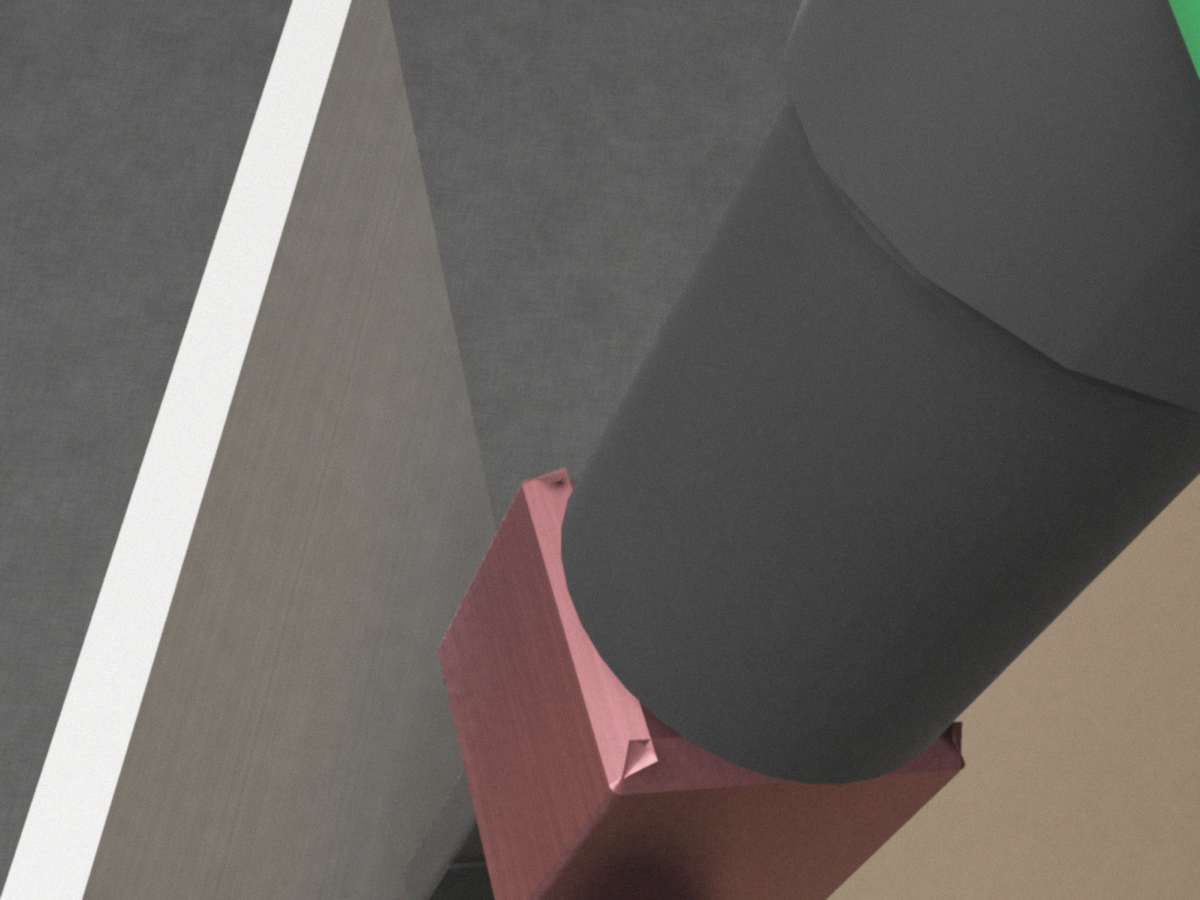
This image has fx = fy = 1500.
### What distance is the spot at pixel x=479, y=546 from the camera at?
35.5 inches.

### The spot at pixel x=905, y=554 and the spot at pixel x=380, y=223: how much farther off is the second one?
17.3 inches.

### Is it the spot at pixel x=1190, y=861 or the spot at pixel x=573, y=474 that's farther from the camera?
The spot at pixel x=573, y=474.

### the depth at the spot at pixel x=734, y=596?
6.4 inches.

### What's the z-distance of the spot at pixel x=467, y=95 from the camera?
73.6 inches.

